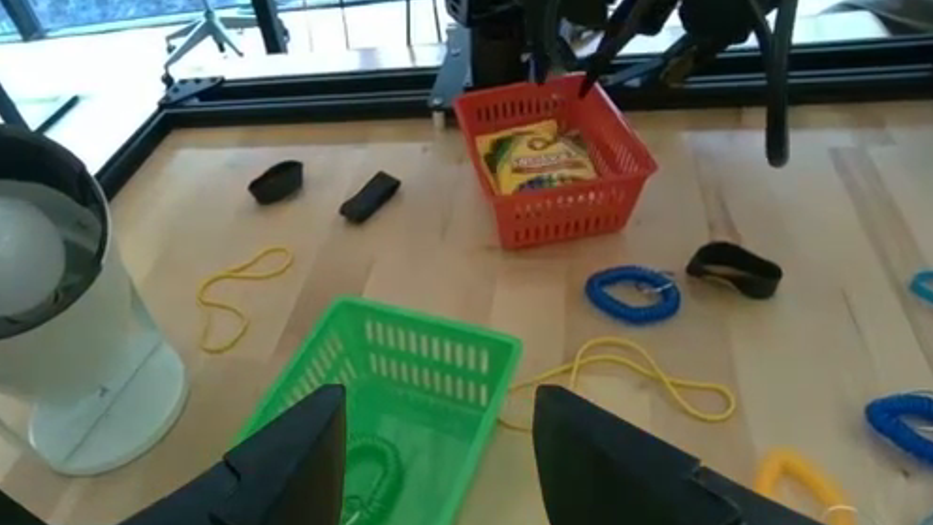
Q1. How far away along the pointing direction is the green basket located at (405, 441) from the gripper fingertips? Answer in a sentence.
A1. Only counting the approach direction, the green basket located at (405, 441) is forward of the fingertip plane by 0.202 metres.

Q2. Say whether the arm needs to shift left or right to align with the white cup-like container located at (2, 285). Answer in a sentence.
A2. From the hand's current position, the white cup-like container located at (2, 285) is to the left.

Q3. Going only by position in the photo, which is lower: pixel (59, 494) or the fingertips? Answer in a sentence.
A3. Pixel (59, 494) is lower in the photo.

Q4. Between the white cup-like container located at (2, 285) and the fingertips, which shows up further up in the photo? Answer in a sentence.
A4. In the photo, the white cup-like container located at (2, 285) appears further up.

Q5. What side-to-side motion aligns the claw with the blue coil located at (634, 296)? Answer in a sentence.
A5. Compared with the fingertips, the blue coil located at (634, 296) sits off to the side by 0.153 metres to the right.

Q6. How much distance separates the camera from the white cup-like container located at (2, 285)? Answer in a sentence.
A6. The scene depth at the white cup-like container located at (2, 285) is 0.277 metres.

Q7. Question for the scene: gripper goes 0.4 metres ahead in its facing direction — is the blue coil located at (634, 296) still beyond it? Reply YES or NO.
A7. NO

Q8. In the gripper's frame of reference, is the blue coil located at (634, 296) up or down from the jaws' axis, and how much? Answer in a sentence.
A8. The TCP, moving up or down in gripper coordinates to center on the blue coil located at (634, 296), needs to go 0.072 metres down.

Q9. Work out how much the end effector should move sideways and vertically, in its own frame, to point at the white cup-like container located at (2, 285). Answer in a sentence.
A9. The in-plane displacement from the gripper axis to the white cup-like container located at (2, 285) amounts to 0.185 metres to the left and 0.030 metres down.

